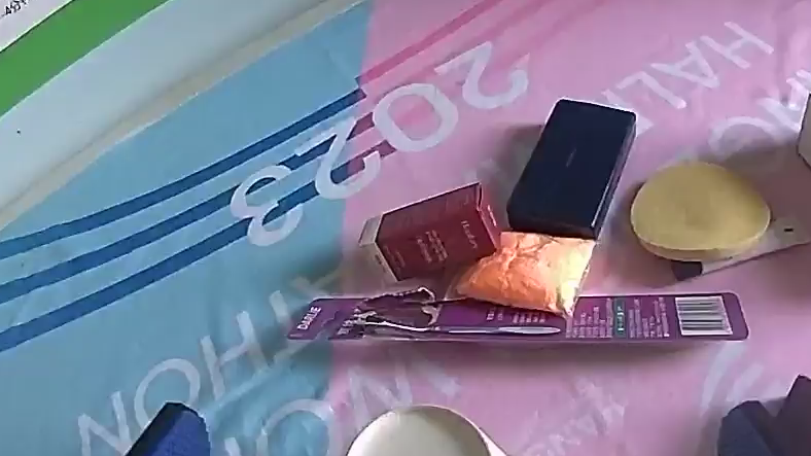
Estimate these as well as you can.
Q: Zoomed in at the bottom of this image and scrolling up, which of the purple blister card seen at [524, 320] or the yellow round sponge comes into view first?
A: the purple blister card
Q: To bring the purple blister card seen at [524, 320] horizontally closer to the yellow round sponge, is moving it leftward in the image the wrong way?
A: yes
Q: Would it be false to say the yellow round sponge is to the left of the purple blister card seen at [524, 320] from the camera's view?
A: yes
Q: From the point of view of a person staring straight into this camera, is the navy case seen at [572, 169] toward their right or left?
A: left
